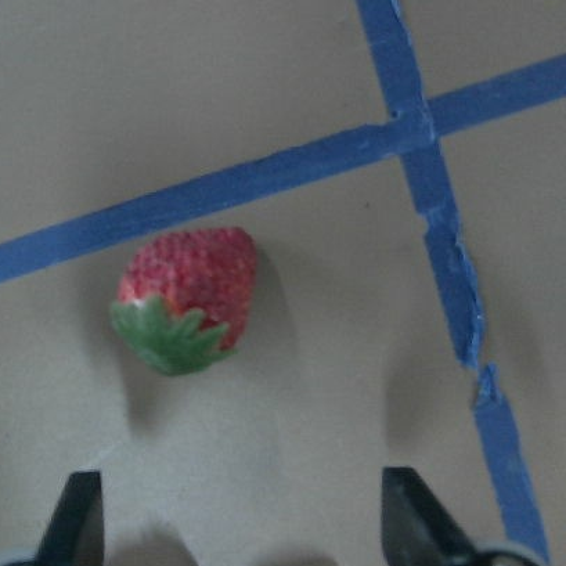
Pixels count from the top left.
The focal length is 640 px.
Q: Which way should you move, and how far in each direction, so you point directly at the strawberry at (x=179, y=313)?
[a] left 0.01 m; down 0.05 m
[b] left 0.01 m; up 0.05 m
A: [b] left 0.01 m; up 0.05 m
